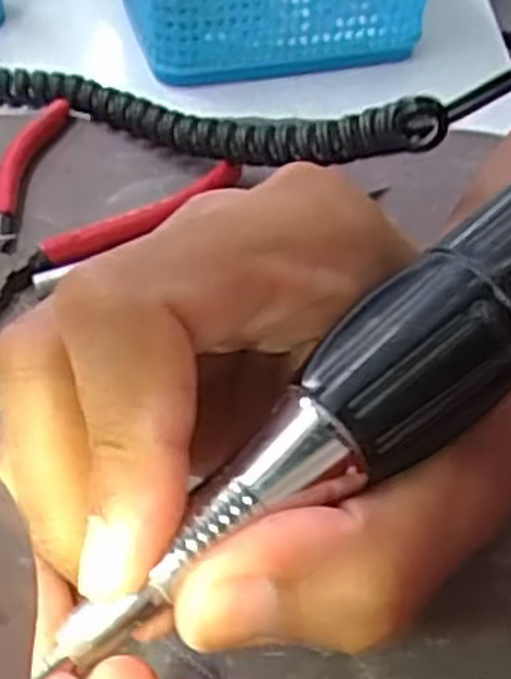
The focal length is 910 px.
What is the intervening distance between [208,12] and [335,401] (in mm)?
305

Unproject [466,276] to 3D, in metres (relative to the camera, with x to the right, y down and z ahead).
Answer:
(0.032, -0.009, 0.144)

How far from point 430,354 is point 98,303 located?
0.165ft

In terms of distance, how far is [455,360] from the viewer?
14.1 cm

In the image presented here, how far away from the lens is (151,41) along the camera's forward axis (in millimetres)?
413

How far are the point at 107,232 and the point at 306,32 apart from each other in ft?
0.51

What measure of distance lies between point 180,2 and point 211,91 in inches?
1.47

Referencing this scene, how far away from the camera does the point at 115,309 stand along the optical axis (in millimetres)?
128

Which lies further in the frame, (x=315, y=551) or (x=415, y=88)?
(x=415, y=88)

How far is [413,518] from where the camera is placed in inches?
5.45

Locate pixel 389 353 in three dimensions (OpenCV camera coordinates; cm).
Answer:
(2.0, 0.2, 14.0)

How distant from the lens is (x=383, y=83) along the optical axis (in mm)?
441

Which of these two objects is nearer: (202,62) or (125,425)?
(125,425)

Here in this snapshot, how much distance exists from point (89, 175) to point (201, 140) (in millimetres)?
46

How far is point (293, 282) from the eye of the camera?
0.14 meters

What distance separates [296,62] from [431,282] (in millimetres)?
302

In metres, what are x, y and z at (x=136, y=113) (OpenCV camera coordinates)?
(-0.048, -0.089, 0.377)

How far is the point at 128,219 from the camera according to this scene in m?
0.33

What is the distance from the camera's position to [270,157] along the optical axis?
1.093 ft

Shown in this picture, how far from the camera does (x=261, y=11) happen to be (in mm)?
409
